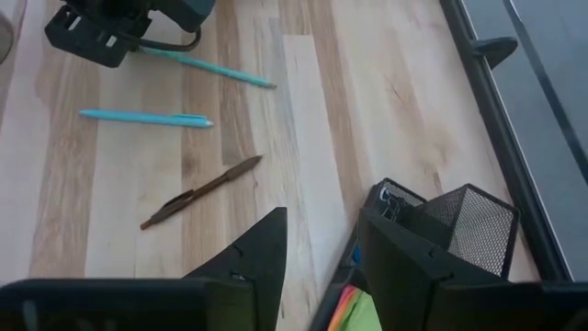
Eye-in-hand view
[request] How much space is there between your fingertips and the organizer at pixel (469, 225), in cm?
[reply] I'd put it at 20.5 centimetres.
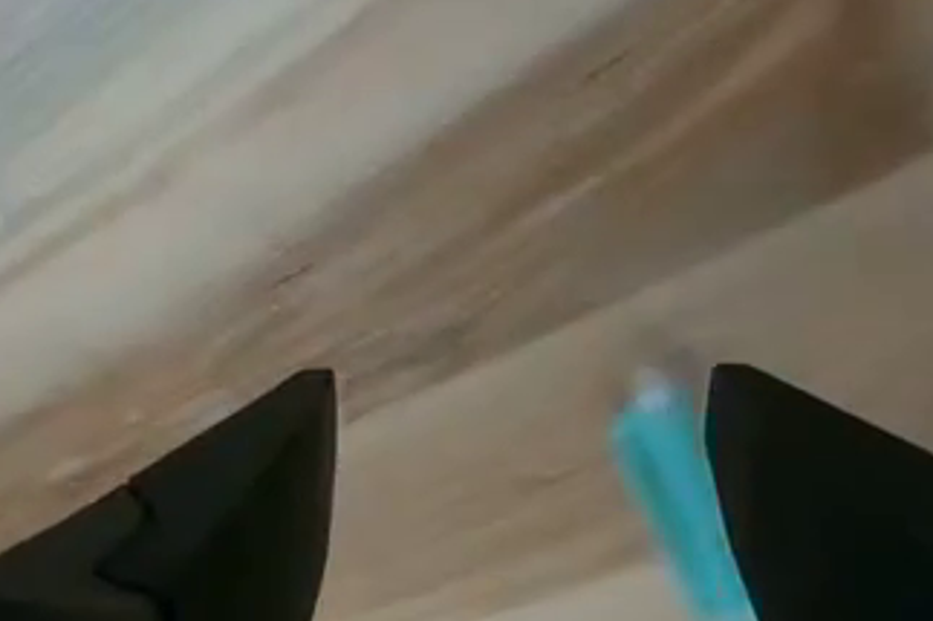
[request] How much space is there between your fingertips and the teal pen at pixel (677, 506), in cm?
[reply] I'd put it at 4.8 centimetres.
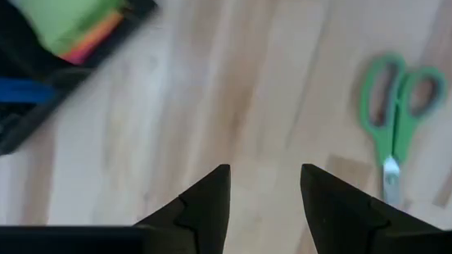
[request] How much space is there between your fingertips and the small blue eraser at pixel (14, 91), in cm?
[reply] I'd put it at 24.5 centimetres.
